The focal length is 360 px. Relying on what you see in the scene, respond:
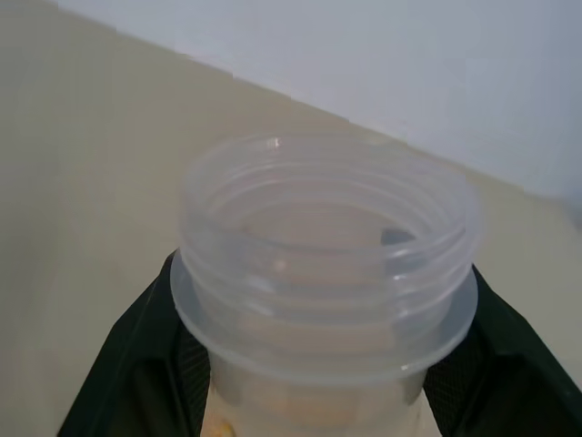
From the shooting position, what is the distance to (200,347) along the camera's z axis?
0.069 metres

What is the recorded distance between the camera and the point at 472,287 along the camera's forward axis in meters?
0.073

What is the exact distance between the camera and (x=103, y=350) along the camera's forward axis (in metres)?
0.065

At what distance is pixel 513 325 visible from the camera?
0.069m

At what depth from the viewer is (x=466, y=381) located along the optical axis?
0.218 feet

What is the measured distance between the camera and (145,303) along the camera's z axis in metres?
0.067

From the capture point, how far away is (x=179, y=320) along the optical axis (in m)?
0.065
